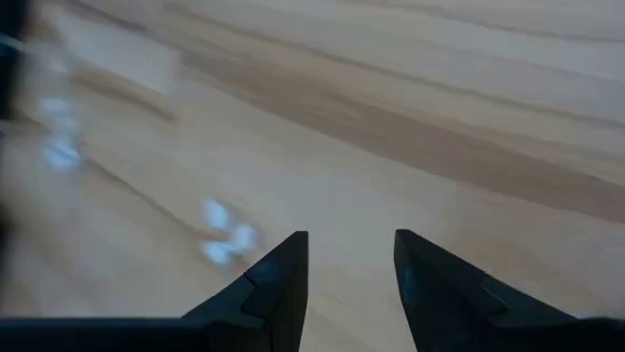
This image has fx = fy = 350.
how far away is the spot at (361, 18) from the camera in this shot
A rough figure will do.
23 cm.
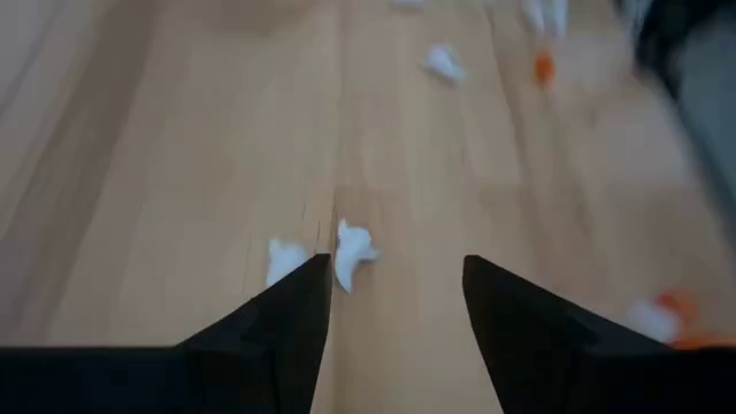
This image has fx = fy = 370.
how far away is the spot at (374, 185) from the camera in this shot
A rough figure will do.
22 cm.
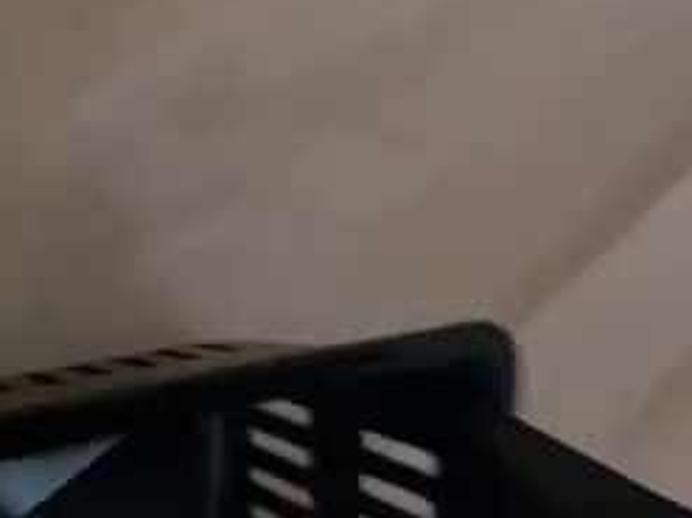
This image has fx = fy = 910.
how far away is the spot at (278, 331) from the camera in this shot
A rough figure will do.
16 cm.
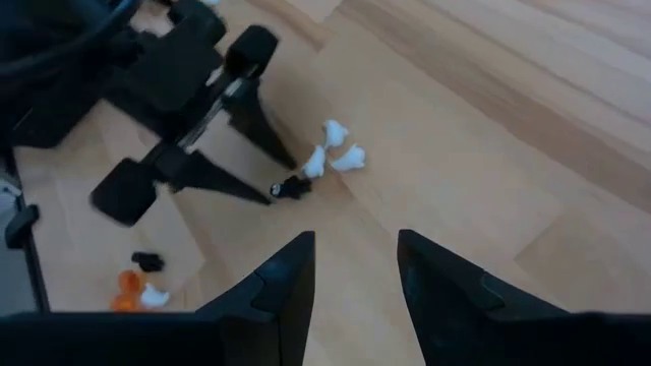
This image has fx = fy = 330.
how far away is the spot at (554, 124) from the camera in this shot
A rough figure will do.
22 cm.
